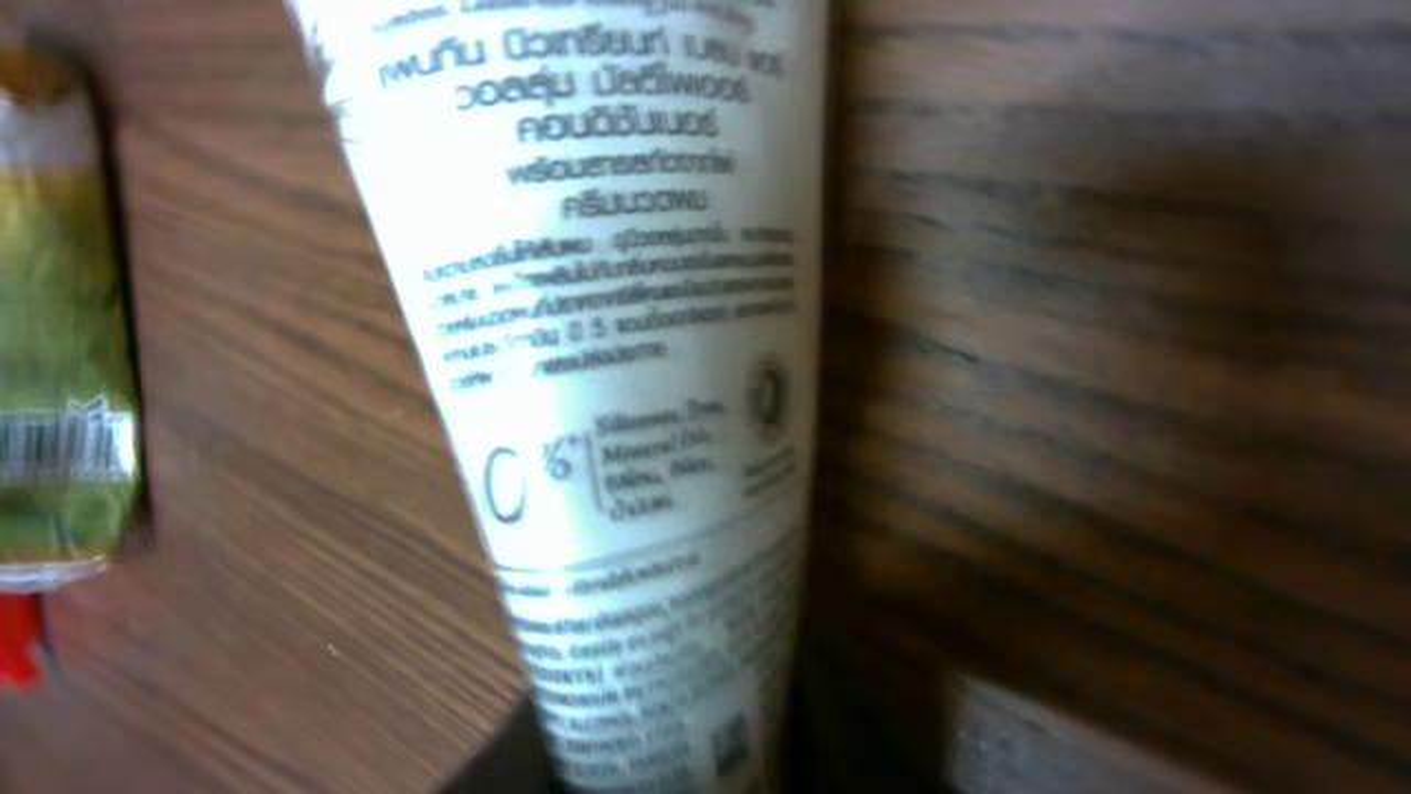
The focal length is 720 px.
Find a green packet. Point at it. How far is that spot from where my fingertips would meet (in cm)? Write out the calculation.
Where the fingertips would meet: pixel (697, 656), depth ≈ 9.5 cm
Green packet: pixel (71, 473), depth ≈ 19.4 cm
Ahead = object depth - fingertip depth = 19.4 - 9.5 = 9.9 cm
Right of the fingertips ≈ -17.1 cm
Down from the fingertips ≈ -1.3 cm
Distance = √(ahead² + right² + down²) = √(9.9² + (-17.1)² + (-1.3)²) = 19.8 cm
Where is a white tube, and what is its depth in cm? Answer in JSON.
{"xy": [585, 133], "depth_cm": 6.7}
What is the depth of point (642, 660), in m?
0.068
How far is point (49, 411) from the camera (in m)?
0.184
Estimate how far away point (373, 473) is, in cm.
15.1
